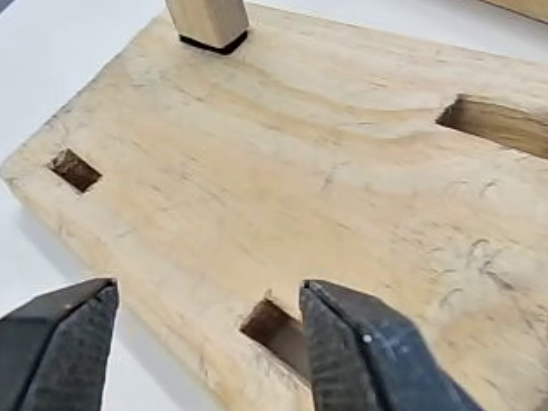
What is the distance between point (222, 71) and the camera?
0.228 meters

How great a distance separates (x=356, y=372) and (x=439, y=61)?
0.143m

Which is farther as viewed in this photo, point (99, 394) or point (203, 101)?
point (203, 101)

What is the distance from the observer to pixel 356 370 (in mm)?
69

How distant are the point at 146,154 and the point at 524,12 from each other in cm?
15.5

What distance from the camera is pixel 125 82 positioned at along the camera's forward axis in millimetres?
250

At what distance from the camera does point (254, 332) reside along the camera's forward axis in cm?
14.9

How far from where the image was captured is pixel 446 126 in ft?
0.583

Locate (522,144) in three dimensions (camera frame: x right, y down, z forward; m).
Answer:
(0.073, -0.017, 0.168)

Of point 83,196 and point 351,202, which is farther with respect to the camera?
point 83,196

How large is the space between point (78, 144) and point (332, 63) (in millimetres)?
115

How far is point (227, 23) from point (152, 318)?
0.132 meters

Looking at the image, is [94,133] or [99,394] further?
[94,133]

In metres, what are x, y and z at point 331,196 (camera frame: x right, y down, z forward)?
(0.017, -0.003, 0.166)

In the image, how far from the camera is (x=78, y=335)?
0.245ft

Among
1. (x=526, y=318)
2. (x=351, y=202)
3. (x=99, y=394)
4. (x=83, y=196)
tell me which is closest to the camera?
(x=99, y=394)

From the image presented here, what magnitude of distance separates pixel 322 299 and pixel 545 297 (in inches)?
2.55

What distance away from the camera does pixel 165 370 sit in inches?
7.00

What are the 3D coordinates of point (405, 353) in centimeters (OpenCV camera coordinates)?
(1.7, 2.0, 7.0)

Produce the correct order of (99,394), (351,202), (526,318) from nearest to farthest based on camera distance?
(99,394) < (526,318) < (351,202)

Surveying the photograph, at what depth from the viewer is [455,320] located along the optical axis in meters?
0.129

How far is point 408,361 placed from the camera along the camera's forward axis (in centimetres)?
6.8

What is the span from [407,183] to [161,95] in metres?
0.122
